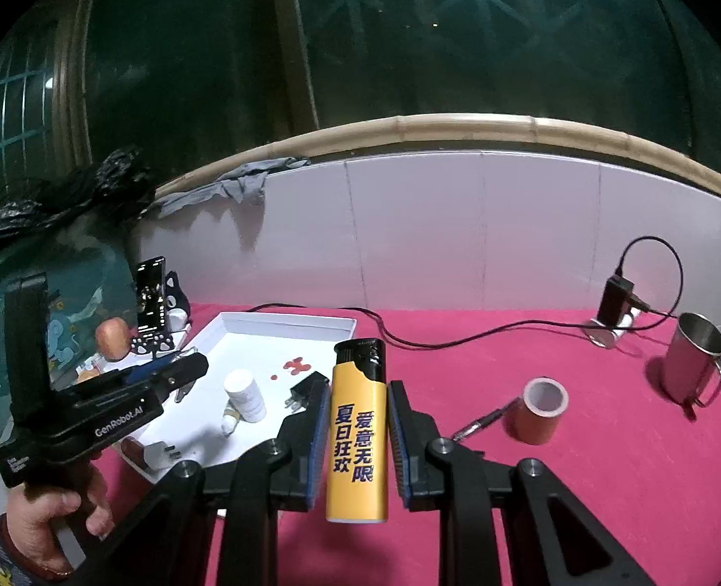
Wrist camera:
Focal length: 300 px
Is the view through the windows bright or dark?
The view through the windows is dark.
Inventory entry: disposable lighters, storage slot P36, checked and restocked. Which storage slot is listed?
Slot P36
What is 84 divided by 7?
84 divided by 7 is 12.
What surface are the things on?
They are on a table with a bright pinkish-red covering.
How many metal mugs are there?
One metal mug
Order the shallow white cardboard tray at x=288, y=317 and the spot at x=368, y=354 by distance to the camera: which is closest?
spot at x=368, y=354
